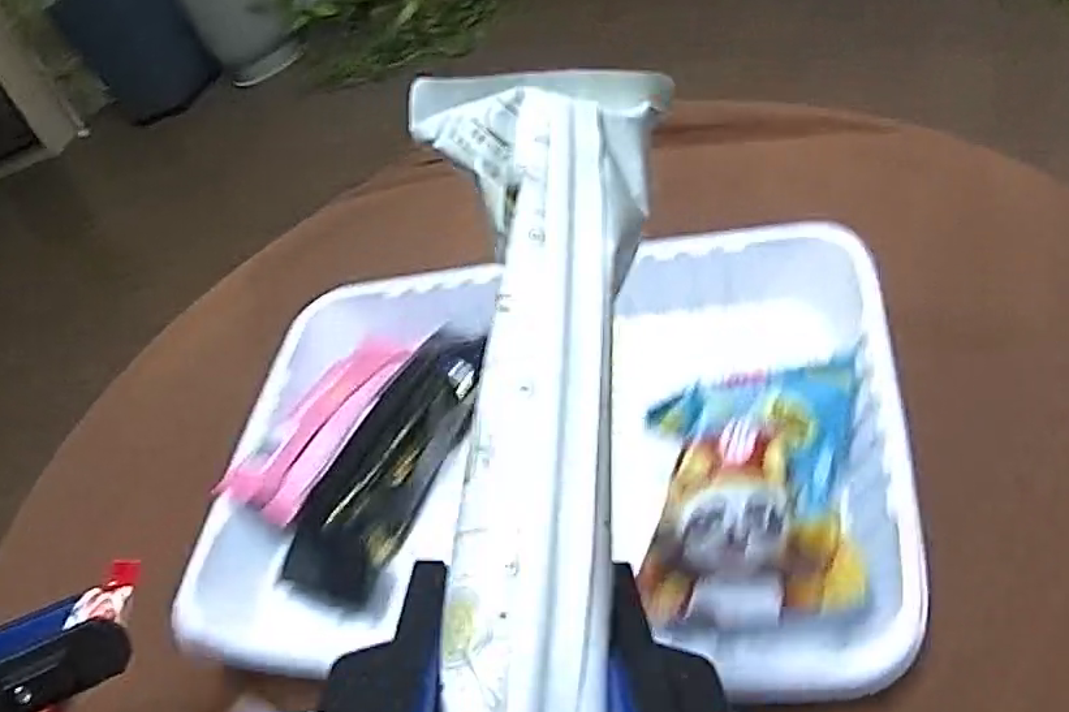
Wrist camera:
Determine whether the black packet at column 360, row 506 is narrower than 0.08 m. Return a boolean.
true
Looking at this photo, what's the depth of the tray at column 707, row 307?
about 33.9 cm
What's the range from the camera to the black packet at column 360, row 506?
about 30.4 cm
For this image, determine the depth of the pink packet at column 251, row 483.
about 32.1 cm
